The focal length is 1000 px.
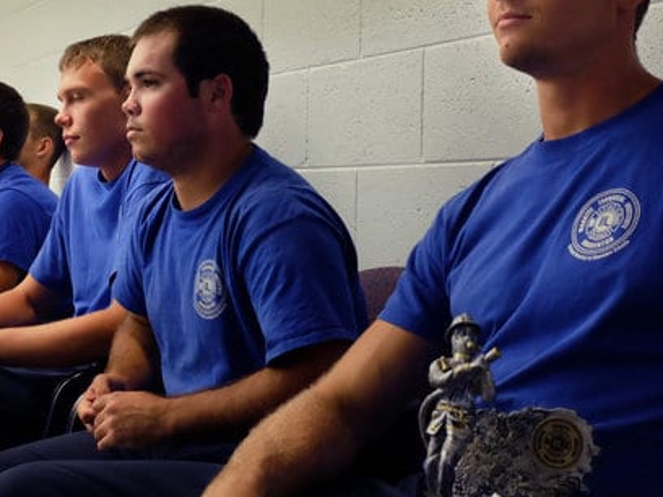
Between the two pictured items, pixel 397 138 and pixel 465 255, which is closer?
pixel 465 255

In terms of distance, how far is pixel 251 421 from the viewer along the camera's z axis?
5.07 feet

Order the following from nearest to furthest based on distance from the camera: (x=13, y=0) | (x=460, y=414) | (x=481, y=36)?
1. (x=460, y=414)
2. (x=481, y=36)
3. (x=13, y=0)

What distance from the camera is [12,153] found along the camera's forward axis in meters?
3.11

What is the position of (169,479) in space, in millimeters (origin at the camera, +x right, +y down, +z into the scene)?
(-206, 295, 1288)

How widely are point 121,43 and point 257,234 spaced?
1175mm

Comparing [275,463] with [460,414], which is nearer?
[460,414]

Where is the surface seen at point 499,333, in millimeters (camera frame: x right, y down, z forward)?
(197, 100, 1163)

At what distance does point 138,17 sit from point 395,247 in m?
1.44

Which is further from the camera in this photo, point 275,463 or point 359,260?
point 359,260

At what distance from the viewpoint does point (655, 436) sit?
3.33 ft

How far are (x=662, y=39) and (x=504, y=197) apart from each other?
469mm

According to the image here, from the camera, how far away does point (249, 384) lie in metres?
1.55

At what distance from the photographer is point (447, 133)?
75.8 inches

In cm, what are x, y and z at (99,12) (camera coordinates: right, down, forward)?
(-78, -80, 338)

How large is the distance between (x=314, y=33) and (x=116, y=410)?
1.07 metres

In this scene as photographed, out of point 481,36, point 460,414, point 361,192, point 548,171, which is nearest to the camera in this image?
point 460,414

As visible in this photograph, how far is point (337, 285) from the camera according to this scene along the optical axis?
155 cm

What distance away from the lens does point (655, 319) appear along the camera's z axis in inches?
40.3

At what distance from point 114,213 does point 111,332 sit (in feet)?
1.27

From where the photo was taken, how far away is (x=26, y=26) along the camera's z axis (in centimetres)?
408

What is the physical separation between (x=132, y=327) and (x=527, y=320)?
1.05 m

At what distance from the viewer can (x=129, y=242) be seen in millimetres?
1977
